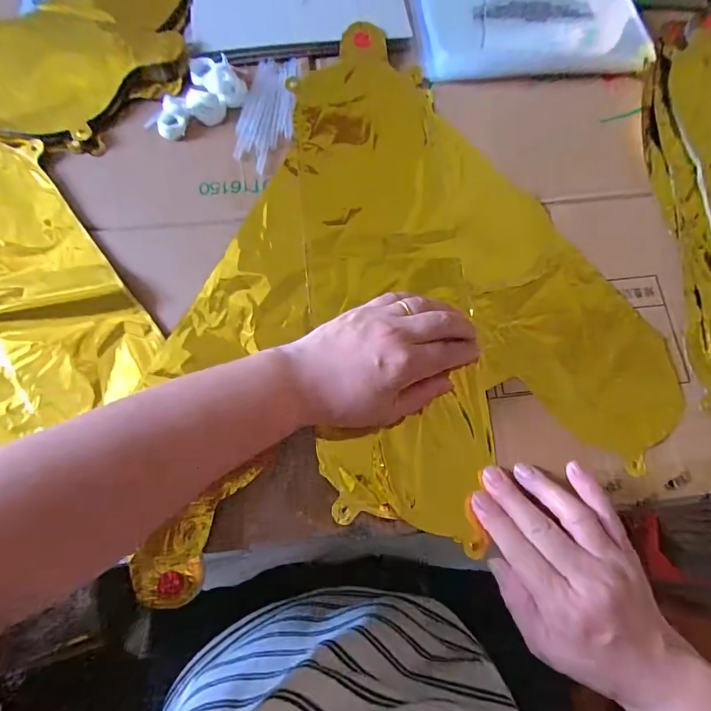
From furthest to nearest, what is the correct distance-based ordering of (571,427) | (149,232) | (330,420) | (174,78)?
(174,78) → (149,232) → (571,427) → (330,420)

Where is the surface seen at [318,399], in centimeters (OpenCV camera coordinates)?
(-2.4, 2.8, 27.1)

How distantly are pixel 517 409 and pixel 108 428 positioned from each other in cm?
26.8

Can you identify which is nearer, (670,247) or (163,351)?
(163,351)

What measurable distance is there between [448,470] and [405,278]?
15.1 cm

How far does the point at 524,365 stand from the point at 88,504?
0.29m

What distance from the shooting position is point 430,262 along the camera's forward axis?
1.147ft

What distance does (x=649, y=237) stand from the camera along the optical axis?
359mm

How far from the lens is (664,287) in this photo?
0.34 m

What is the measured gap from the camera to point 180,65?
39.5 centimetres

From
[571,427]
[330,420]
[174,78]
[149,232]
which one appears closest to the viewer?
[330,420]

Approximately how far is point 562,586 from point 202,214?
37.3 cm

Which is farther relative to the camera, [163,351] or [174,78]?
[174,78]

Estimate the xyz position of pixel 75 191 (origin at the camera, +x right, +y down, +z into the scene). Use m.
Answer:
(-0.235, -0.137, 0.360)

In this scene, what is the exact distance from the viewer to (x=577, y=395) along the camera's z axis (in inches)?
12.58

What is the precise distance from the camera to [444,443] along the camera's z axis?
31.0 cm

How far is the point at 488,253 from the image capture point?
35.0 cm

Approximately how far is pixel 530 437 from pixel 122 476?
267 millimetres

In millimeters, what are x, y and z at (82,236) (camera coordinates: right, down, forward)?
(-218, -95, 343)

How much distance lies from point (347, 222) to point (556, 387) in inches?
8.18

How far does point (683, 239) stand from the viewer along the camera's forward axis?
0.36 metres

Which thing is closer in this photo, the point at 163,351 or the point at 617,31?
the point at 163,351

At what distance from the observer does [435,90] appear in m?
0.40
